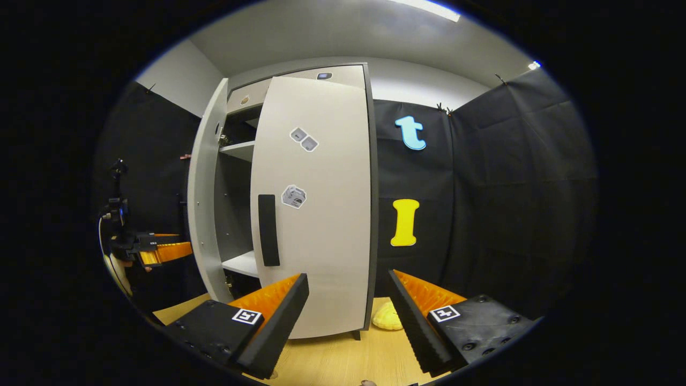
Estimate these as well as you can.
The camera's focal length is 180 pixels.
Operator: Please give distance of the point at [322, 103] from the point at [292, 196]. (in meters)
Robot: The estimated distance from the point at [292, 196] to the point at [322, 103] is 0.275m.
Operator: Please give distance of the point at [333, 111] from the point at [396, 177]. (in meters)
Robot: The estimated distance from the point at [396, 177] to the point at [333, 111] is 0.828m.
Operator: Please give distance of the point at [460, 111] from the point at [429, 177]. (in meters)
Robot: The estimated distance from the point at [429, 177] to the point at [460, 111] is 0.669m.
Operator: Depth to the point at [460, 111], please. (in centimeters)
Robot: From the lens, the point at [460, 111] is about 91.4cm away.
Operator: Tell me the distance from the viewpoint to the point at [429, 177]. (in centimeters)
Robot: The point at [429, 177] appears at a camera distance of 109.4cm.
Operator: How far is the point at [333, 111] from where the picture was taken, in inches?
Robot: The point at [333, 111] lies at roughly 14.8in from the camera.
